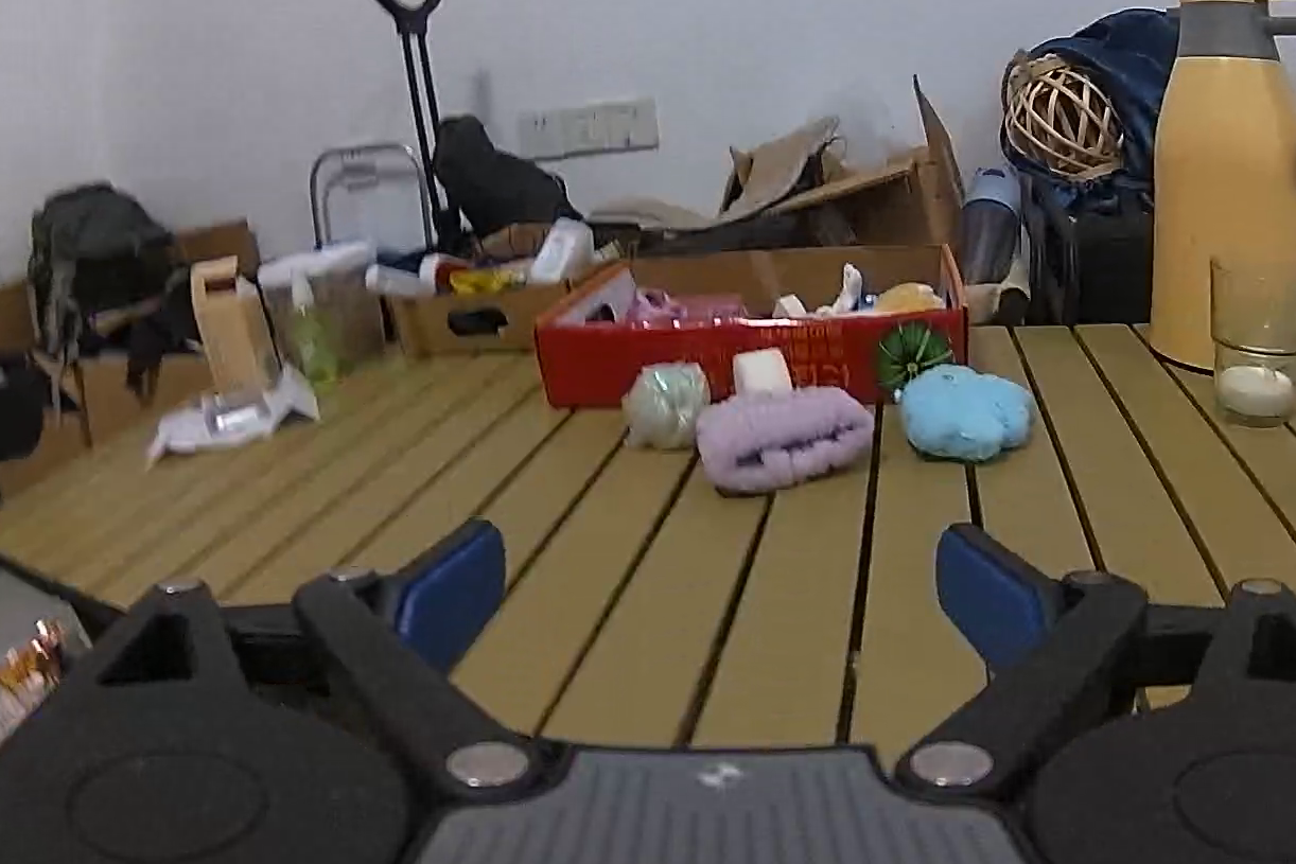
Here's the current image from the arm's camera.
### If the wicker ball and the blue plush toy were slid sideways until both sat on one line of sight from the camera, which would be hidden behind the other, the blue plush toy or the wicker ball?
The wicker ball.

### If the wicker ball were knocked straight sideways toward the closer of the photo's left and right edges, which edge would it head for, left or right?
Right.

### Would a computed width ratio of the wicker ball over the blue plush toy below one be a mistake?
Yes.

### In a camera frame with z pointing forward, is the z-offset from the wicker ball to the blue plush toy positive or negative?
Negative.

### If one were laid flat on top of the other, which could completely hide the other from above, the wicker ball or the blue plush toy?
The wicker ball.

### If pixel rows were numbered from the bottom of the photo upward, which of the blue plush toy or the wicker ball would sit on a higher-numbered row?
The wicker ball.

